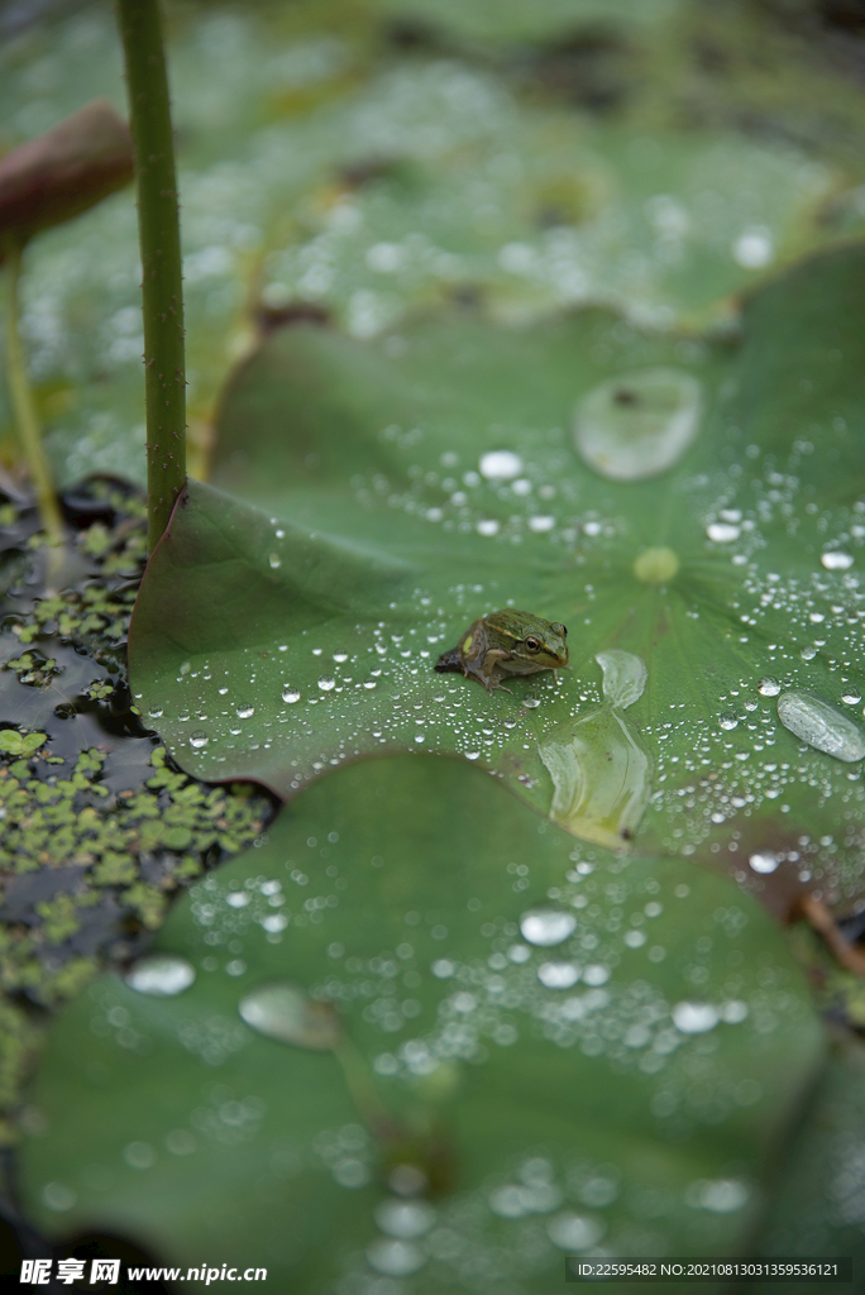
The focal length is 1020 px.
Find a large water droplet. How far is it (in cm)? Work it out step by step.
Pixel: (602, 763)
Edge pixels: (592, 841), (617, 651)
Span in pixels = sqrt((617 - 592)**2 + (841 - 651)**2) = 192 px
Physical span ~ 3.6 cm
Distance = focal length * physical span / span in pixels = 1020 * 3.6 / 192 = 19.1 cm
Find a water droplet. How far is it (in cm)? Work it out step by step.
Pixel: (638, 423)
Edge pixels: (581, 453), (699, 388)
Span in pixels = sqrt((699 - 581)**2 + (453 - 388)**2) = 135 px
Physical span ~ 3.4 cm
Distance = focal length * physical span / span in pixels = 1020 * 3.4 / 135 = 25.7 cm
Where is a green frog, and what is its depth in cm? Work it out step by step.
Pixel: (506, 648)
Edge pixels: (436, 660), (565, 638)
Span in pixels = sqrt((565 - 436)**2 + (660 - 638)**2) = 131 px
Physical span ~ 2.6 cm
Distance = focal length * physical span / span in pixels = 1020 * 2.6 / 131 = 20.2 cm
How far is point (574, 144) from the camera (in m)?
0.352
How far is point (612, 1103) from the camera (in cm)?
15.7
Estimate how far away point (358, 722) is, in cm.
19.8
